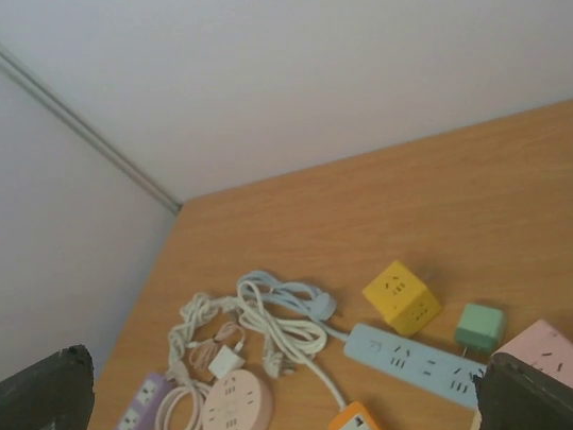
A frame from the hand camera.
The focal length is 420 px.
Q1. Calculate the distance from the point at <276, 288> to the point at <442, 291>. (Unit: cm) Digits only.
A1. 24.9

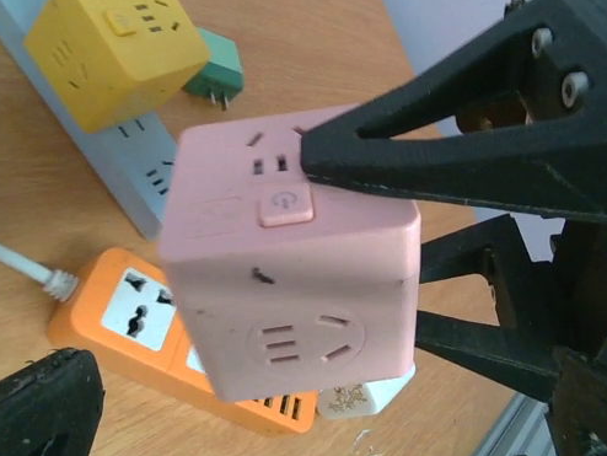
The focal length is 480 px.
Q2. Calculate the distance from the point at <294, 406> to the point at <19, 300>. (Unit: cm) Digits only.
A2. 16.4

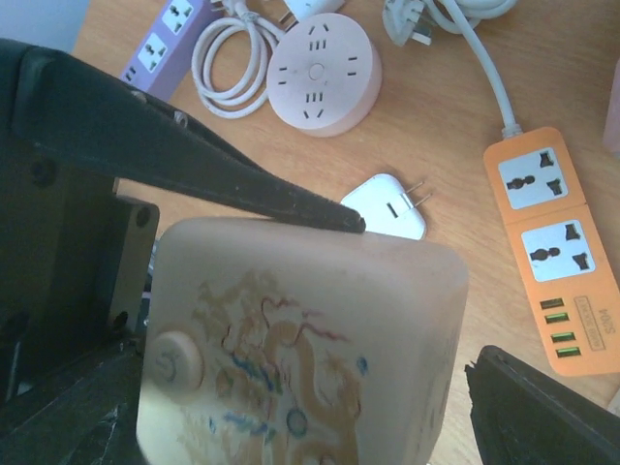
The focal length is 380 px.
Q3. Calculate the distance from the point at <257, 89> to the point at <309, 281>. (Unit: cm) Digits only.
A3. 35.6

